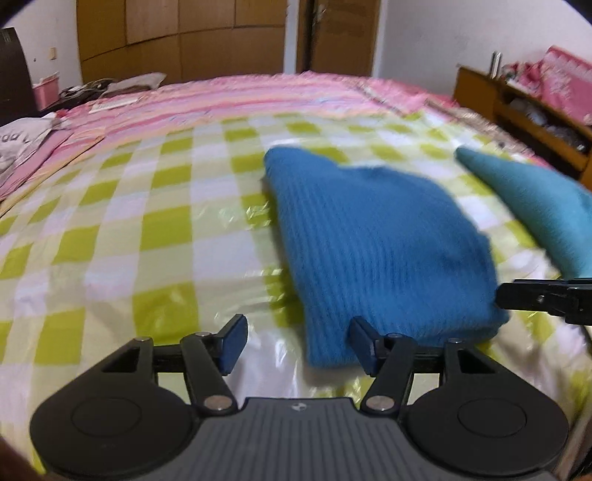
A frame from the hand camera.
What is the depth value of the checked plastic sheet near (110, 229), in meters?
approximately 0.252m
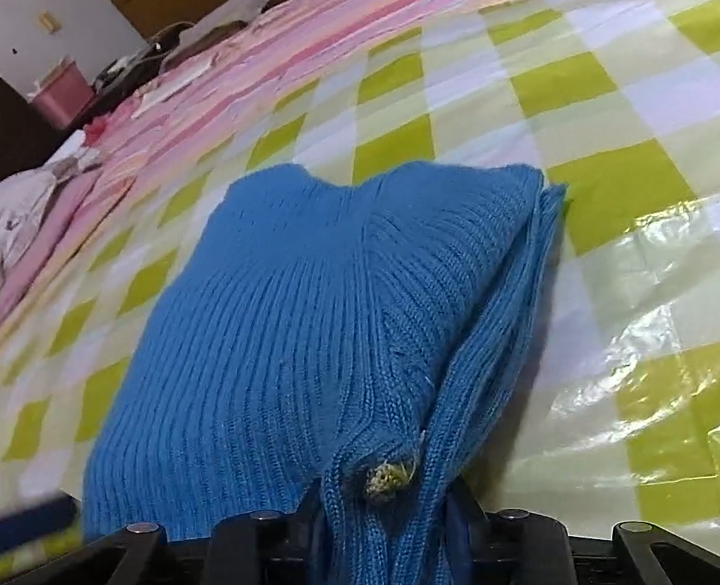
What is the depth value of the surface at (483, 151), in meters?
approximately 0.288m
